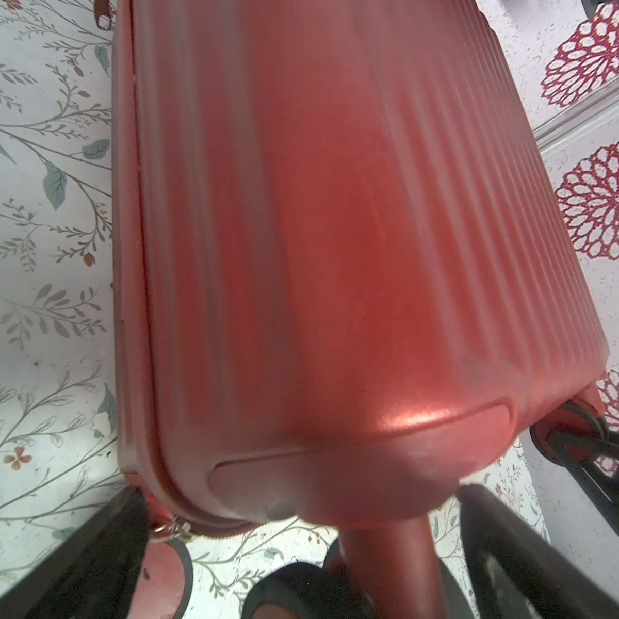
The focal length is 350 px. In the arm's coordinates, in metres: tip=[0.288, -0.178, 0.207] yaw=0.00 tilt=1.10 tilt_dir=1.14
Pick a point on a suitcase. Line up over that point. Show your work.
Suitcase: at (359, 319)
Where the gripper would land: (126, 499)
Error right in the image ≈ -0.013 m (measured in the arm's xy plane; from this camera angle, the point appears right of the landing spot)
Error up in the image ≈ 0.036 m
Image right, in the arm's axes = (cos(yaw), sin(yaw)) = (cos(0.00), sin(0.00)) = (1.000, 0.000)
Image up, in the arm's axes = (-sin(yaw), cos(yaw)) = (0.000, 1.000)
Move = error right * image right + error up * image up = -0.013 * (1.000, 0.000) + 0.036 * (0.000, 1.000) = (-0.013, 0.036) m
New position = tip + move = (0.288, -0.178) + (-0.013, 0.036) = (0.275, -0.142) m
Length of the move = sqrt((-0.013)^2 + 0.036^2) = 0.038 m
Lined up before the move (within 0.02 m)? 0.038 >= 0.02, so no
